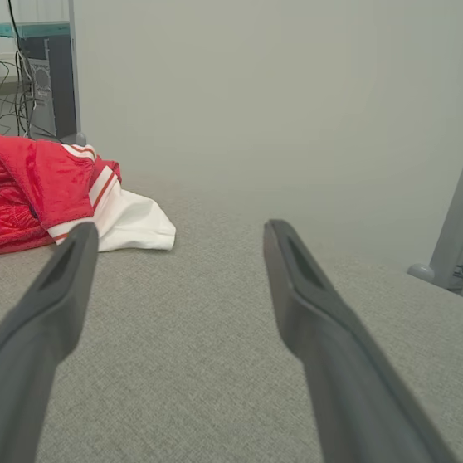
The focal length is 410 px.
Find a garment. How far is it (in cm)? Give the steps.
Location: (3, 200)
Opposite edges: (10, 137), (13, 250)
Apparent size = √((13 − 10)² + (250 − 137)²) = 113 px
Real size ≈ 11.4 cm
Depth = focal length × real size ÷ apparent size = 410 × 11.4 ÷ 113 = 41.4 cm
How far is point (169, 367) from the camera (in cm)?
26.6
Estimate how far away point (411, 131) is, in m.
0.598
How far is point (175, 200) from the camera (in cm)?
52.5
